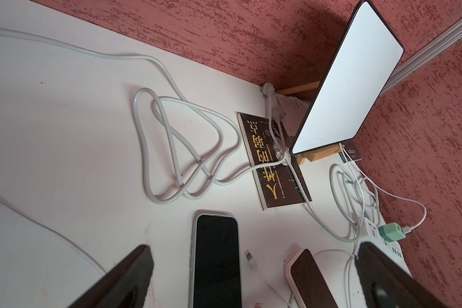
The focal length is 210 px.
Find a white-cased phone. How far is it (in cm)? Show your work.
Location: (216, 266)
Endpoints: (191, 268), (240, 268)
Span in pixels = 240 − 191 = 49 px
Actual span ≈ 7.1 cm
Depth = focal length × actual span / span in pixels = 210 × 7.1 / 49 = 30.4 cm
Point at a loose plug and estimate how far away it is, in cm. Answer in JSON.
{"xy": [249, 255], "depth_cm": 33.6}
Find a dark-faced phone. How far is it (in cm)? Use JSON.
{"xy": [311, 289], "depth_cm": 36.1}
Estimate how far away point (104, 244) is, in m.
0.24
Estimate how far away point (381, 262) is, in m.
0.08
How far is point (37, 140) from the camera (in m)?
0.25
